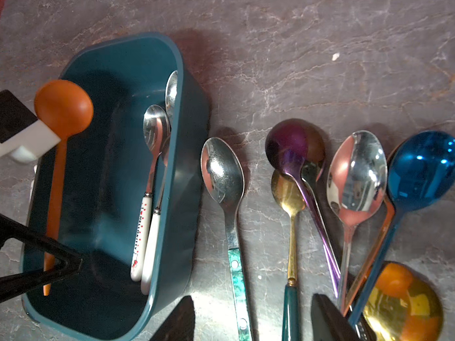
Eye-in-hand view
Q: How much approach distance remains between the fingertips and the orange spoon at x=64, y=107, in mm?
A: 147 mm or so.
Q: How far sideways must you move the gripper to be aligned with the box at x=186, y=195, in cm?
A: That's 6 cm left.
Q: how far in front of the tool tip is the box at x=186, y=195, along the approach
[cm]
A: That'd be 11 cm.
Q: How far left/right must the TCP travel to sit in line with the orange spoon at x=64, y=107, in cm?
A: Around 18 cm left.
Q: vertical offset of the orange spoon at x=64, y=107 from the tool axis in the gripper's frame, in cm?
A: Move 6 cm up.
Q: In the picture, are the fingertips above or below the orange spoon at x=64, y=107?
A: In the picture, the fingertips are below the orange spoon at x=64, y=107.
